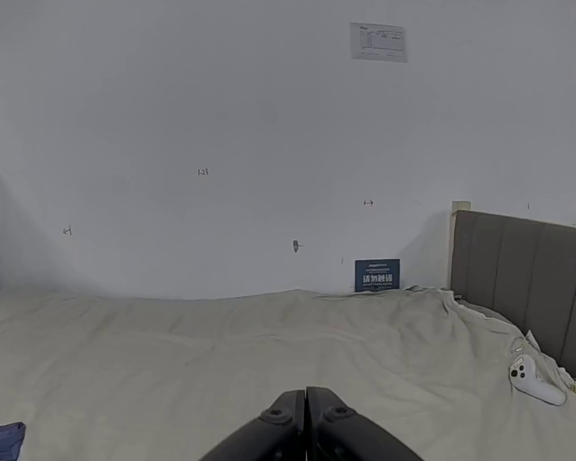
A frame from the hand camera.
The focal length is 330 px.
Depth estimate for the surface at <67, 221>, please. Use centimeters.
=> About 120.5 centimeters
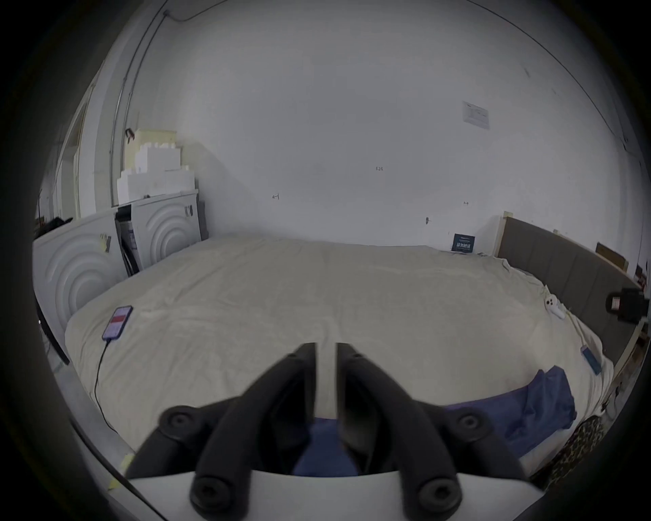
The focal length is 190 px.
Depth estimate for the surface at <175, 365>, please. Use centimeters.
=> About 28.8 centimeters
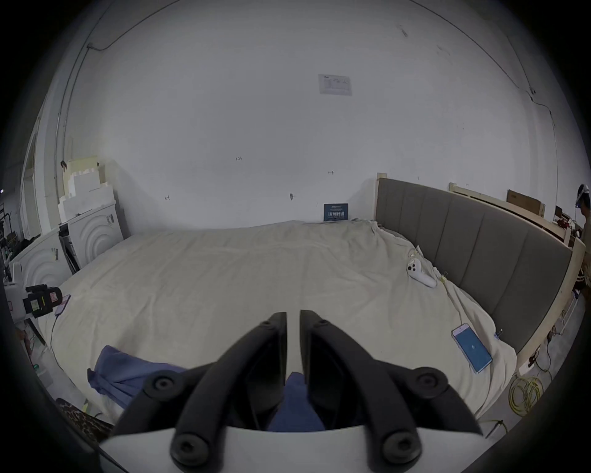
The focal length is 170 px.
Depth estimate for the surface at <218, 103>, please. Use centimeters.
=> About 88.0 centimeters
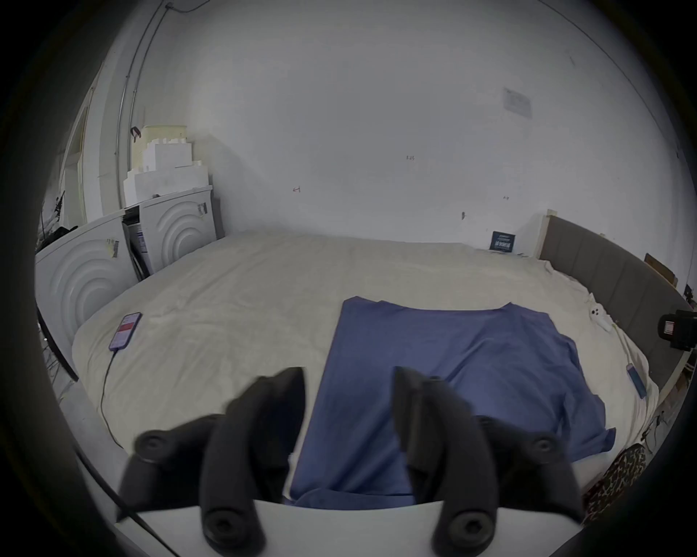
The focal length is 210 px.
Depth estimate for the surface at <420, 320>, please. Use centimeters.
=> About 47.9 centimeters
